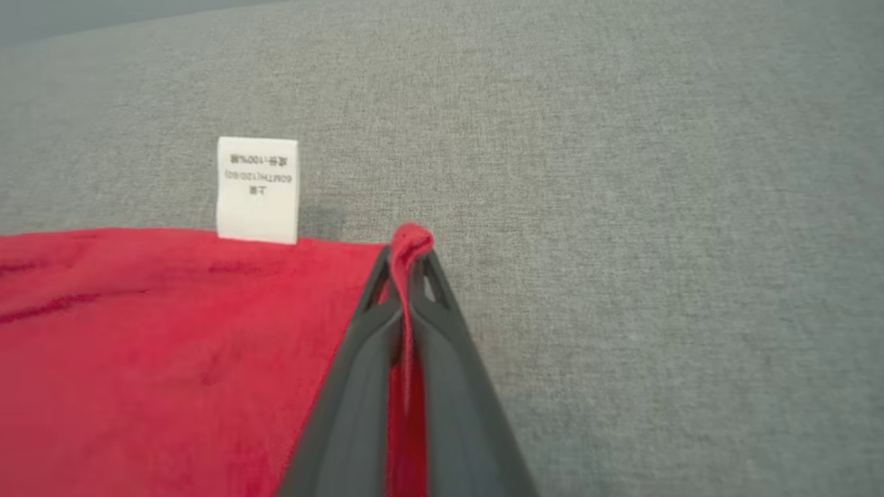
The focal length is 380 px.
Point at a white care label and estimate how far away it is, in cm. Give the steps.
Location: (256, 160)
Endpoints: (257, 241), (258, 139)
Apparent size = sqrt((258 - 257)**2 + (241 - 139)**2) = 102 px
True size ~ 3.7 cm
Distance from the camera = focal length * true size / apparent size = 380 * 3.7 / 102 = 13.8 cm
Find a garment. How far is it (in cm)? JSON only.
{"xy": [116, 351], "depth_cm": 12.6}
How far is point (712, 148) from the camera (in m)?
0.143
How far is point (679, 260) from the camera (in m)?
0.126
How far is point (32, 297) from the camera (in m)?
0.137
